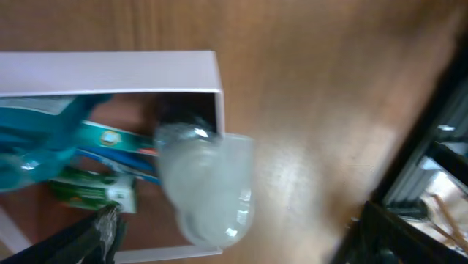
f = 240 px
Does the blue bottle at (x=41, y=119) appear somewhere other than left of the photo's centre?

no

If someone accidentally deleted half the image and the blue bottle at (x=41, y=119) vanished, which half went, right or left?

left

